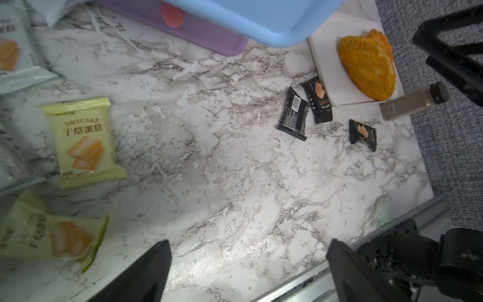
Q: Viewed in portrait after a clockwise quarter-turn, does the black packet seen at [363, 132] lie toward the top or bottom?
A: Bottom
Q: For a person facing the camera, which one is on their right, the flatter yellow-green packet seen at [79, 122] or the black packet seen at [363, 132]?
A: The flatter yellow-green packet
